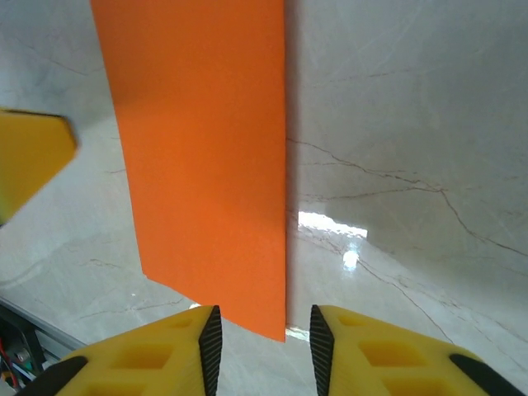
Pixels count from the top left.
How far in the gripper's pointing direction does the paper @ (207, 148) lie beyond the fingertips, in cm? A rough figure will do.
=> 6 centimeters from the fingertips.
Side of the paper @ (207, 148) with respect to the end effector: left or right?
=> Confirmed: left.
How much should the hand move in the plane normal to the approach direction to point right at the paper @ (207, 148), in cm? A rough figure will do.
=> Go 2 centimeters to the left and 3 centimeters up.
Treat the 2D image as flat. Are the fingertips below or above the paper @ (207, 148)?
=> In the 2D image, the fingertips are below the paper @ (207, 148).
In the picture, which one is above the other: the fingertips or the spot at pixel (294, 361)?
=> In the picture, the fingertips are above the spot at pixel (294, 361).
